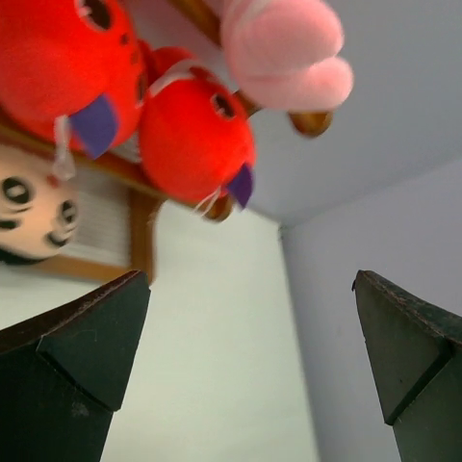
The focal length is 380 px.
To fit around the purple fin at (95, 122), the fingers should spread 2.7 cm.
distance from the purple fin at (95, 122) to the pink toy at (281, 43) is roughly 12.0 cm
Judging by eye, the pink toy at (281, 43) is 21.0 cm from the camera.
